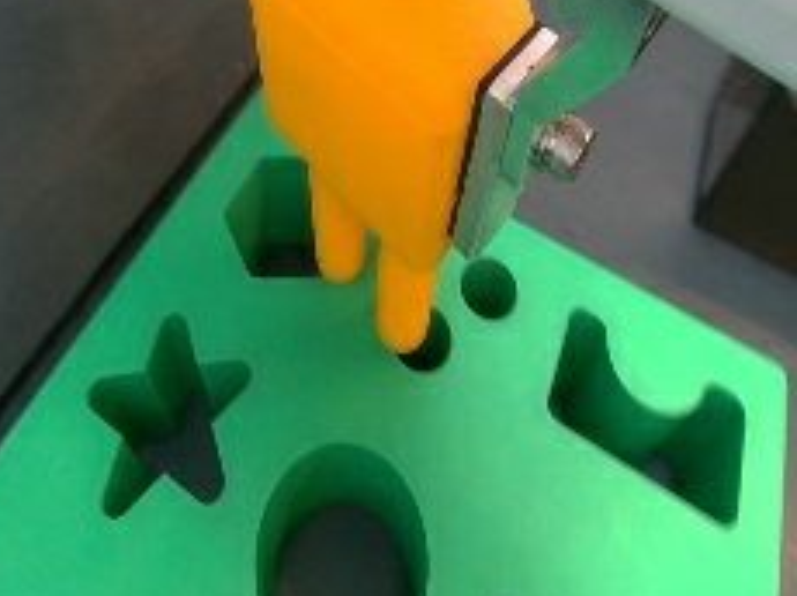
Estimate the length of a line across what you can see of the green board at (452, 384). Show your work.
Physical span ≈ 26.1 cm
Edge pixels: (50, 384), (784, 384)
Span in the image = 784 - 50 = 734 px
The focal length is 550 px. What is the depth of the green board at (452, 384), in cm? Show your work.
Distance from the camera = focal length × physical span / span in the image = 550 × 26.1 / 734 = 19.6 cm
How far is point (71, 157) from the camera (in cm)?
26.0
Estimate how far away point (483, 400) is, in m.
0.189
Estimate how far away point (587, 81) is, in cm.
9.3
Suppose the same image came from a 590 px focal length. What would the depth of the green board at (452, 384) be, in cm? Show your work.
Distance from the camera = focal length × physical span / span in the image = 590 × 26.1 / 734 = 21.0 cm
